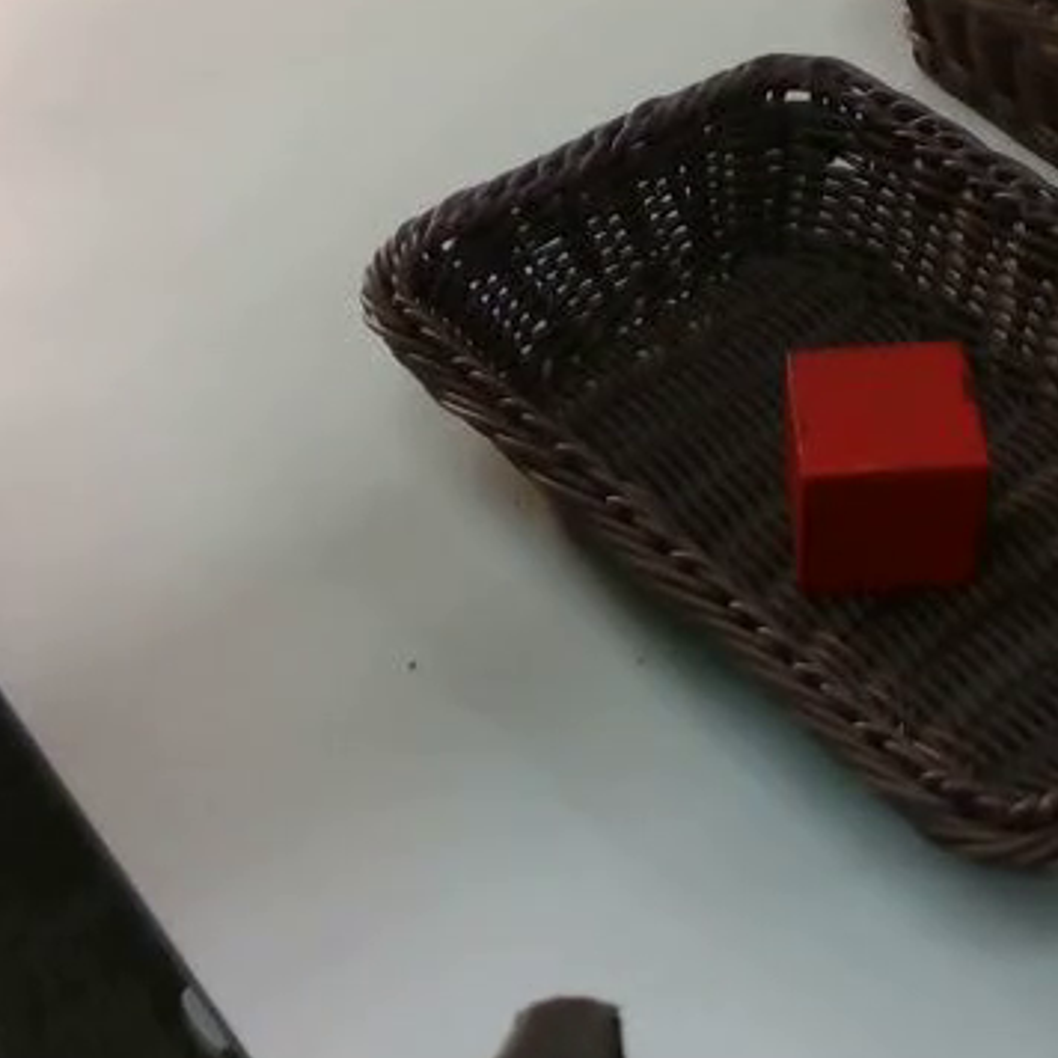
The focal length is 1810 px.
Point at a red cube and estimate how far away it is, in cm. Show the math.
Position in the image: (890, 468)
Endpoints: (882, 345), (894, 588)
Apparent size = sqrt((894 - 882)**2 + (588 - 345)**2) = 243 px
Real size ~ 6.8 cm
Depth = focal length * real size / apparent size = 1810 * 6.8 / 243 = 50.7 cm
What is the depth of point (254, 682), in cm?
51.5
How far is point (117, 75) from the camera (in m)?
0.726
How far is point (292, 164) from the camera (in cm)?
68.2
